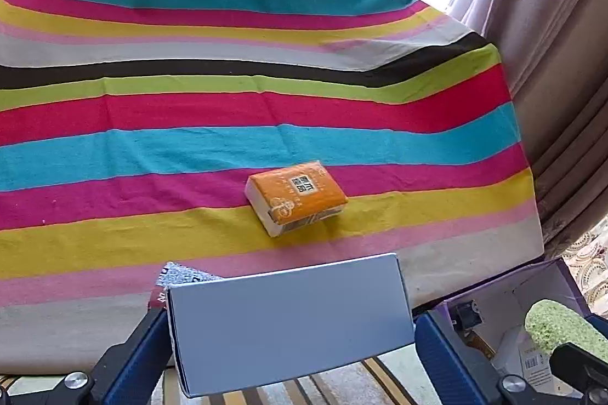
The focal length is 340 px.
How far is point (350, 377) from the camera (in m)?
0.174
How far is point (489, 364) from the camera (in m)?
0.076
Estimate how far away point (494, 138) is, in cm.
45.0
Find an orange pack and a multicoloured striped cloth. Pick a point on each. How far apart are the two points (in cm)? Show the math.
Orange pack: at (295, 197), depth ≈ 27.2 cm
Multicoloured striped cloth: at (79, 110), depth ≈ 30.0 cm
Gap in the image plane ≈ 25.4 cm
Depth gap = 30.0 − 27.2 = 2.8 cm
Total distance = √(gap in the image plane² + depth gap²) = √(25.4² + 2.8²) = 25.6 cm
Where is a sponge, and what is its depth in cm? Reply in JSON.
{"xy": [551, 325], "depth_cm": 13.4}
